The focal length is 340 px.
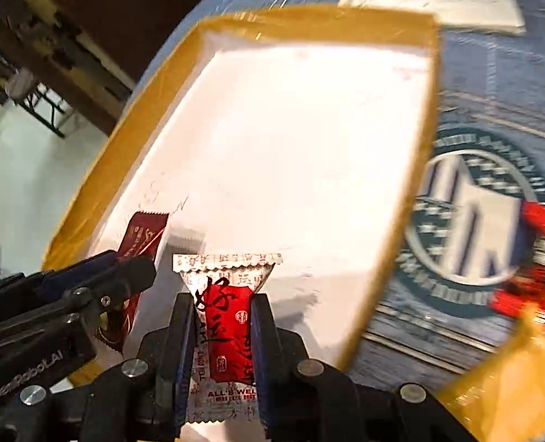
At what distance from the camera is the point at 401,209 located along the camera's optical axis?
0.546 feet

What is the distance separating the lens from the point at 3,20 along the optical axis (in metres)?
0.74

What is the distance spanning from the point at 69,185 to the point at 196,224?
191.7cm

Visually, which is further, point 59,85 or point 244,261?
point 59,85

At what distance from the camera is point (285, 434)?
0.224 feet

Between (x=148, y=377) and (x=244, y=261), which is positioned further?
(x=244, y=261)

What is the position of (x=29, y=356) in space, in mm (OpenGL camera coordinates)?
(-81, -48, -87)

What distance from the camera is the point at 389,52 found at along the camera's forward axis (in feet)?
0.78

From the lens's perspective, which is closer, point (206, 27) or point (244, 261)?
point (244, 261)

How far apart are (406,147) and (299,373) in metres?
0.17

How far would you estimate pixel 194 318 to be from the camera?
0.352 ft

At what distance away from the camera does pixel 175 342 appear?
0.09 meters

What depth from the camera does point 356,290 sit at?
17.6cm

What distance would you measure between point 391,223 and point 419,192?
0.03 meters

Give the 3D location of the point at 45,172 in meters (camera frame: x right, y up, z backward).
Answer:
(-1.582, 0.343, -1.973)

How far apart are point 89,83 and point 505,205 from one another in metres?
1.39

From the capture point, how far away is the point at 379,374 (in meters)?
0.15

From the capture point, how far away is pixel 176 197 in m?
0.25

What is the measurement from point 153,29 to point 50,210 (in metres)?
1.31

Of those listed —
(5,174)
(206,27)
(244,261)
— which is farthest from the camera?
(5,174)

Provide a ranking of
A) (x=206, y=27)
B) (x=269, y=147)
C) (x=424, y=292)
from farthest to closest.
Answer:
(x=206, y=27) → (x=269, y=147) → (x=424, y=292)

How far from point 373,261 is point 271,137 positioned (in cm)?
11.9

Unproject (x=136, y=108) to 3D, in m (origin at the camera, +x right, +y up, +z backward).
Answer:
(-0.118, 0.099, -0.268)
